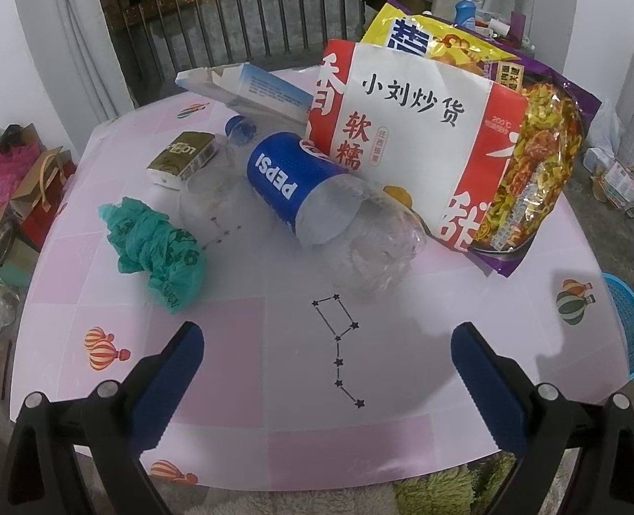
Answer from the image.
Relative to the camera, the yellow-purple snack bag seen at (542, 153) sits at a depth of 177 mm.
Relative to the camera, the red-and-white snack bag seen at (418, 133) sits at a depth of 203 mm.
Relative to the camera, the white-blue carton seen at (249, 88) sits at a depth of 217 mm.
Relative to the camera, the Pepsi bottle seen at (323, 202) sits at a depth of 192 mm.
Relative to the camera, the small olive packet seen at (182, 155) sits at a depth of 303 mm.
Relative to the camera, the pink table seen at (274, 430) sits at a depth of 164 mm.
